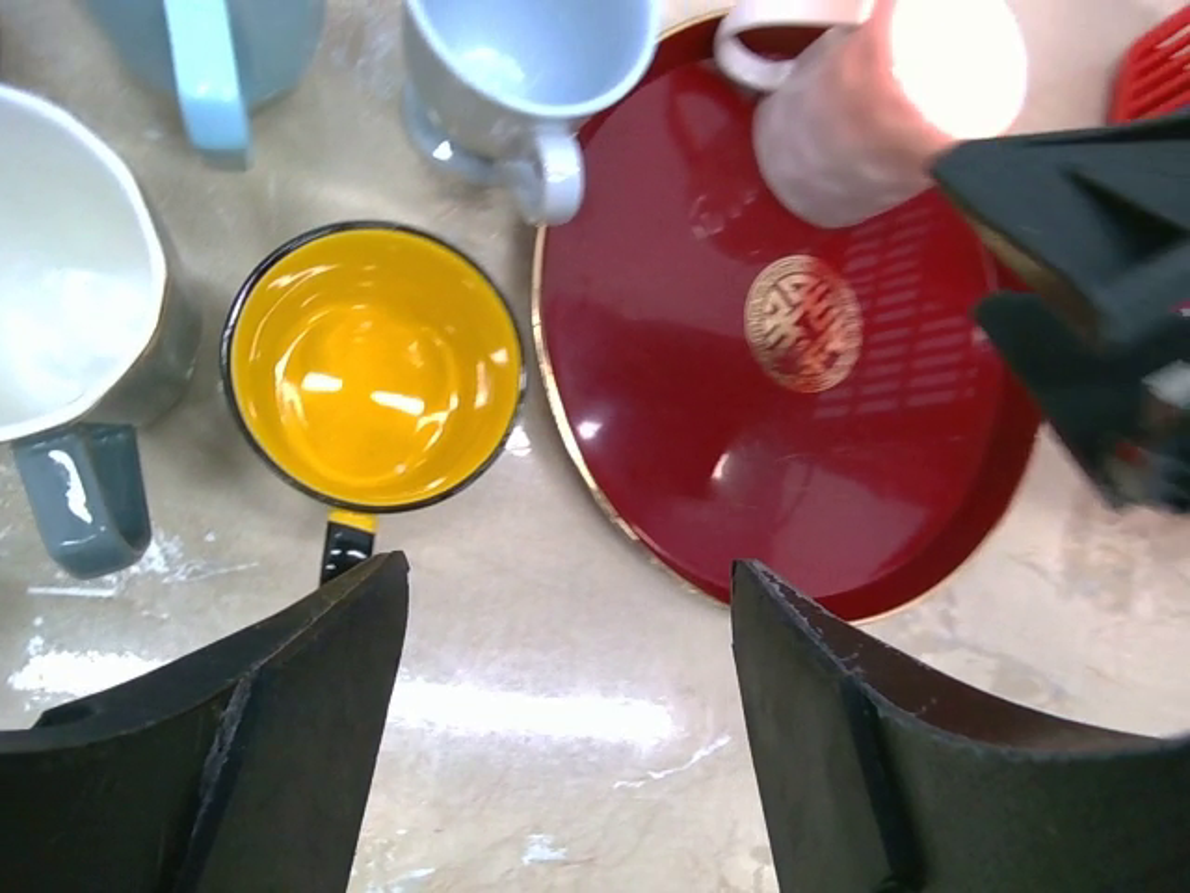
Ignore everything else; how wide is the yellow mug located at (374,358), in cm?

roughly 8.6 cm

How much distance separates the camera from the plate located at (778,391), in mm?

roughly 366 mm

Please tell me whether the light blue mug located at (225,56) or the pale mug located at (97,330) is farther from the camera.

the pale mug

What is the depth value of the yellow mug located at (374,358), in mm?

roughly 280 mm

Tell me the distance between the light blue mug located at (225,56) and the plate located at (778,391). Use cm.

roughly 26.8 cm

